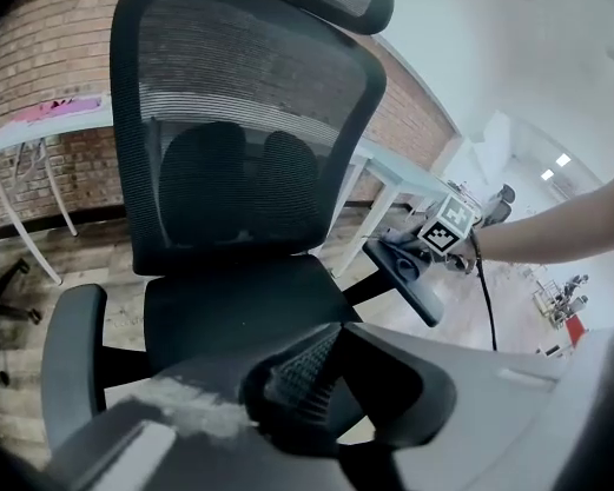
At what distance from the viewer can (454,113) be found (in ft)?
3.89

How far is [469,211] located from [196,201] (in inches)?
18.90

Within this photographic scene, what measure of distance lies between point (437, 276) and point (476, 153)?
2.42 metres

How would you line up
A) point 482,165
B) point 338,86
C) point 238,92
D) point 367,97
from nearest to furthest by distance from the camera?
point 238,92 → point 338,86 → point 367,97 → point 482,165

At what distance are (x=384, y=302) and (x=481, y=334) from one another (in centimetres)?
118.9

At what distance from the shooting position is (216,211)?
12.29 inches

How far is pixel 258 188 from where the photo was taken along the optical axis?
327mm

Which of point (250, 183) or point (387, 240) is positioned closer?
point (250, 183)

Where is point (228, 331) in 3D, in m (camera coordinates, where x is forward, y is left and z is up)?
(0.344, 0.166, -0.177)

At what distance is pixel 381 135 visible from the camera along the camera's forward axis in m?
1.33

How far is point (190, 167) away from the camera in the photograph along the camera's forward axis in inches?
9.72

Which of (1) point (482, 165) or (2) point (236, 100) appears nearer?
(2) point (236, 100)

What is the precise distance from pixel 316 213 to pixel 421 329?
1214mm

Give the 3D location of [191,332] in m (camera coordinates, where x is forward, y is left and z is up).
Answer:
(0.315, 0.233, -0.173)

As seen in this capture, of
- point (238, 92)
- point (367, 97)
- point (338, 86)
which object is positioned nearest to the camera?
point (238, 92)

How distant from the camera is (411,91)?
3.373ft

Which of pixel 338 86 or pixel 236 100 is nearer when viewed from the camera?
pixel 236 100

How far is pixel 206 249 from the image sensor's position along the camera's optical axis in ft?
1.17

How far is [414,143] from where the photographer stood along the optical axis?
1.53m

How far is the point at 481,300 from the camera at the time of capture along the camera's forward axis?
56.69 inches

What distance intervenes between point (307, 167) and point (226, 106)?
0.610ft

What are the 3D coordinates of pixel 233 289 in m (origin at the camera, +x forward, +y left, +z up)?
(0.416, 0.175, -0.104)

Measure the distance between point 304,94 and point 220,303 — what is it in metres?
0.45
